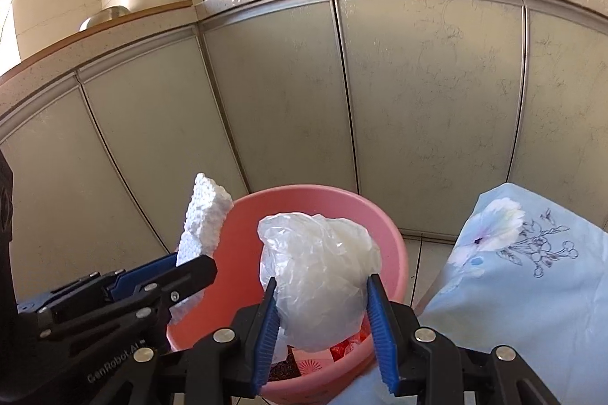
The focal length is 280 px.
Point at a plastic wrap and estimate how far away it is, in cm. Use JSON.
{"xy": [321, 261], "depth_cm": 11.1}
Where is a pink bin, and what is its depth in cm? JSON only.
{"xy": [236, 287], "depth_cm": 32.1}
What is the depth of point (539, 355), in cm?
12.9
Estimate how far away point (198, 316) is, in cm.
25.0
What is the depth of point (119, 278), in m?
0.132
